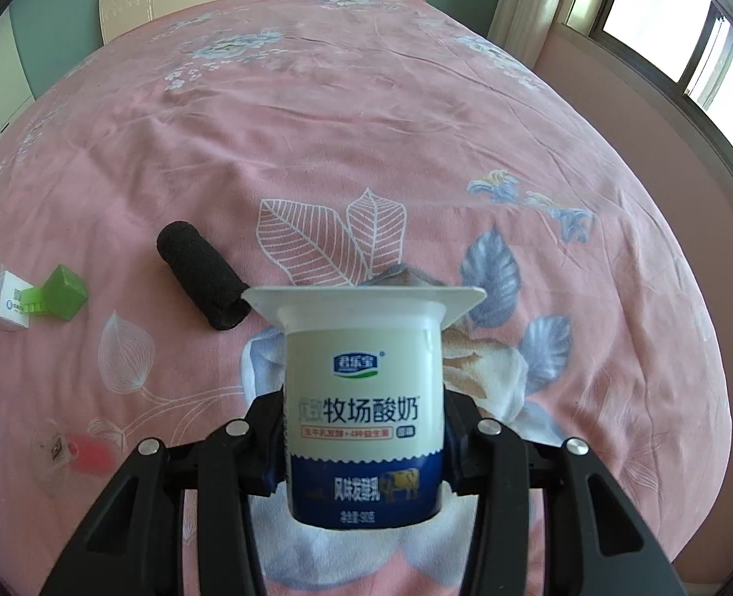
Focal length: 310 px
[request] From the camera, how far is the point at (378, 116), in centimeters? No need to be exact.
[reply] Its depth is about 28cm.
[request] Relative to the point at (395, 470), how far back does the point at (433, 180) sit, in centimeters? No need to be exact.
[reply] Looks like 17cm.
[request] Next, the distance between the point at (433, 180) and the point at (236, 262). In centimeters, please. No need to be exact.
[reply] Just about 16cm.
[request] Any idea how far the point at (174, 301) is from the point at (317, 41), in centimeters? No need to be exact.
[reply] Close to 55cm.
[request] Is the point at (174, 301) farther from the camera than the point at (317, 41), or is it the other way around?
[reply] The point at (317, 41) is farther.
